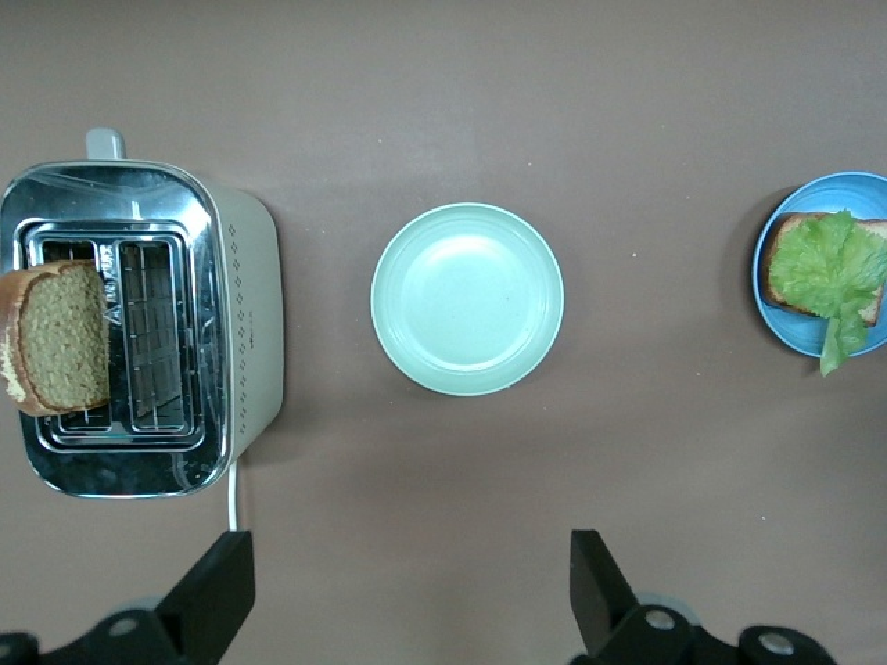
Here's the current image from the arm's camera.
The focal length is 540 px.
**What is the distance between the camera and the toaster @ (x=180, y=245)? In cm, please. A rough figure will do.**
38cm

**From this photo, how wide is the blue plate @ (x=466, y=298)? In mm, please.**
198mm

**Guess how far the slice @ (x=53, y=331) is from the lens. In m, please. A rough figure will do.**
0.36m

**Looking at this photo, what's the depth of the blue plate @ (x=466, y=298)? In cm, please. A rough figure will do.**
57cm

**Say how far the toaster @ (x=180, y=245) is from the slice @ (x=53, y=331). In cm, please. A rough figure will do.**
10cm

